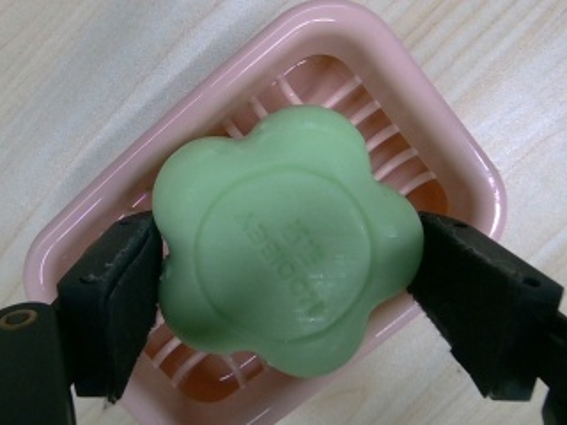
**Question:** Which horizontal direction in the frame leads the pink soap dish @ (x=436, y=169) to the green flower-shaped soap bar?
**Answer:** left

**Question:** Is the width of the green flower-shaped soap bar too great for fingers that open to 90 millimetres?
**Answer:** no

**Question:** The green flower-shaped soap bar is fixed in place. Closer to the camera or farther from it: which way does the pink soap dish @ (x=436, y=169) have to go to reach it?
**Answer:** closer

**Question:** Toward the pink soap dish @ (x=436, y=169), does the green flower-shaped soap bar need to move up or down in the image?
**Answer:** up

